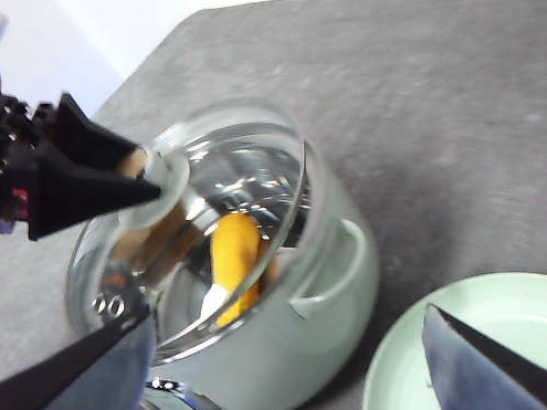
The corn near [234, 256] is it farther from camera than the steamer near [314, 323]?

yep

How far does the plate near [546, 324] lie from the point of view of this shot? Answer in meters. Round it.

0.35m

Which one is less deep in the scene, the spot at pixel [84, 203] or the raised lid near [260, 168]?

the spot at pixel [84, 203]

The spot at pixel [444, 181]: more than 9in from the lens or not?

yep

